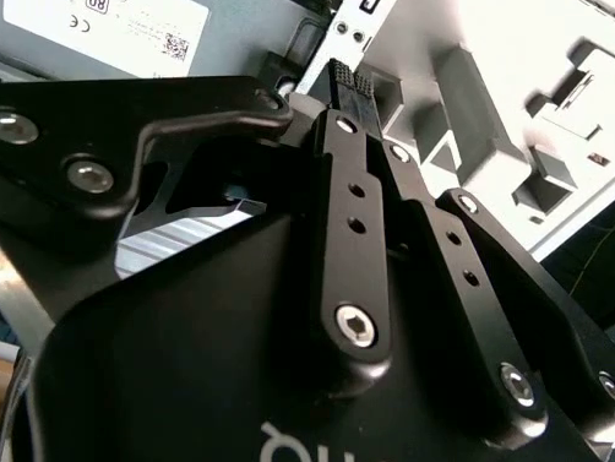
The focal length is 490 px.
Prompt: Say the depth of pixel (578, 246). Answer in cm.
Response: 158.2

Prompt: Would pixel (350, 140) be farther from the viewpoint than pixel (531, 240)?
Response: No

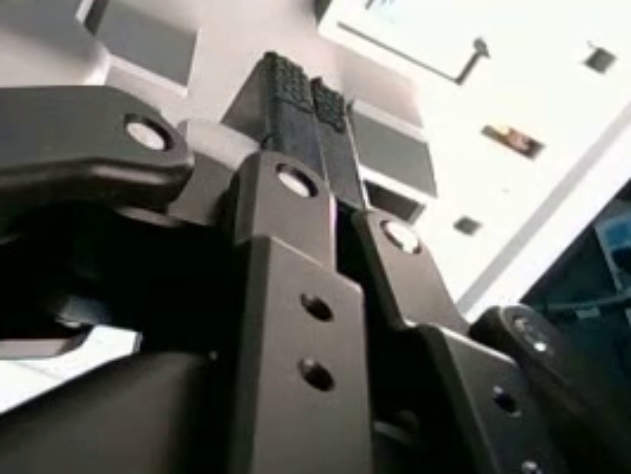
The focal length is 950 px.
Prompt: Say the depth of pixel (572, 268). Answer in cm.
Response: 142.9

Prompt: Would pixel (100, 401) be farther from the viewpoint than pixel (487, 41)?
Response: No

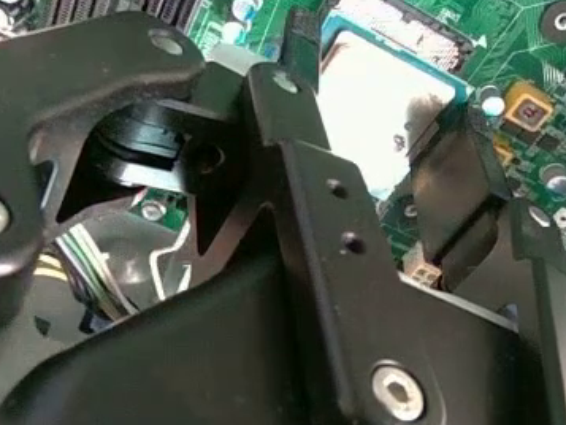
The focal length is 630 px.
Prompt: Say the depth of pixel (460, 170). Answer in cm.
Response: 14.1

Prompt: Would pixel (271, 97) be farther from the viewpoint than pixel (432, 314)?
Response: Yes

